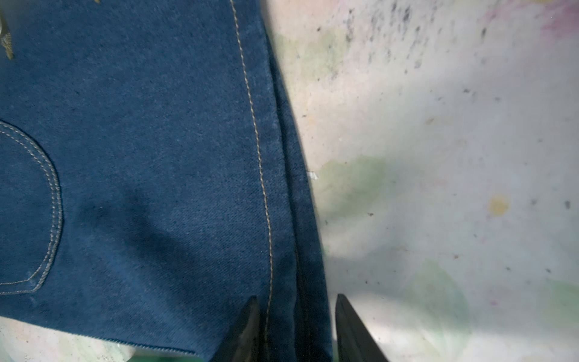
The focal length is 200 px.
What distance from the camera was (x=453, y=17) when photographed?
8.1cm

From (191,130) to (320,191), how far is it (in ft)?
0.24

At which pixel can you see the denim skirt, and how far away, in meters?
(150, 219), 0.117 meters

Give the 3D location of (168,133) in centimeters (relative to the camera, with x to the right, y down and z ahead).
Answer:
(-6.7, -2.7, 10.9)

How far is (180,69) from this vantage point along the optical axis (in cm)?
10.3

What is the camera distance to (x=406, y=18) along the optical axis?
8.5 cm

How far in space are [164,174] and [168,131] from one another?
0.072 feet

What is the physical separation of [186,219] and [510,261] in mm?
156

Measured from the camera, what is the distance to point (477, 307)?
0.10m

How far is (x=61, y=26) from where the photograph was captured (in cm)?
11.3

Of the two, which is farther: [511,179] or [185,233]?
[185,233]

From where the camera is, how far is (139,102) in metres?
0.11

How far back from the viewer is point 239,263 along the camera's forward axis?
4.44 inches

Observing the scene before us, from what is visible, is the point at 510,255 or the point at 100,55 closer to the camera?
the point at 510,255

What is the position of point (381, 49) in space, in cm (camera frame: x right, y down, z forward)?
(3.8, -5.7, 9.0)

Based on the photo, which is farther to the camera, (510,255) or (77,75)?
(77,75)

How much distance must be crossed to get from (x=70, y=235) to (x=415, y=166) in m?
0.21

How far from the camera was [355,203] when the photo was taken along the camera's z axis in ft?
0.34
